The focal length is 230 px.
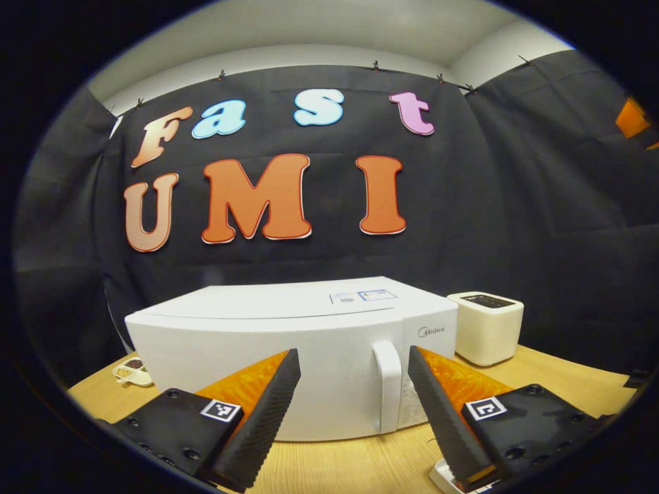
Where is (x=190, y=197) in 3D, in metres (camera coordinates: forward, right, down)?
(0.675, -0.487, -0.196)

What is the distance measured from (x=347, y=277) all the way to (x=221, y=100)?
39.16 inches

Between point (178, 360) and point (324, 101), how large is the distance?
963 mm

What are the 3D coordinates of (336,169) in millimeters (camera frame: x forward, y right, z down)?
(709, 19, -289)

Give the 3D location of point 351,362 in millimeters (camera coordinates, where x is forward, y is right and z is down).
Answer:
(203, 20, 132)

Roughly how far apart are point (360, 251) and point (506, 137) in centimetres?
91.2

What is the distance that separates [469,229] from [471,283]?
22.9 centimetres

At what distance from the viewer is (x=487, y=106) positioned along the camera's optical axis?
0.733 m

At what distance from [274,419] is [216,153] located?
863 mm

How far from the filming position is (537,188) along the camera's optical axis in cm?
58.3

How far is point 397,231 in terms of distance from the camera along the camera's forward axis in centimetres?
71.9

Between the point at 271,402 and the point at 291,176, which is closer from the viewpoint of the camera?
the point at 271,402

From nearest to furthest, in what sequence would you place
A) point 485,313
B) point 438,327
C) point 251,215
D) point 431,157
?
point 438,327
point 485,313
point 251,215
point 431,157

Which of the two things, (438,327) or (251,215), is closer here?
(438,327)

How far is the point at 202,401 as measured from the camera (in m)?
0.068

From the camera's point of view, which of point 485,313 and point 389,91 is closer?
point 485,313

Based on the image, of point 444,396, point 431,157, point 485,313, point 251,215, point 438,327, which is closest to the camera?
point 444,396

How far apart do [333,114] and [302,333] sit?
840 mm

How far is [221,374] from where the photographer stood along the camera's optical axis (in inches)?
7.68

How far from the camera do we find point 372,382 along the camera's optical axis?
20.3cm

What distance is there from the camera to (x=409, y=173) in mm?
740

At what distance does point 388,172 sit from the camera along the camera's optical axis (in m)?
0.729

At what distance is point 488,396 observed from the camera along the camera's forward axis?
0.063 metres
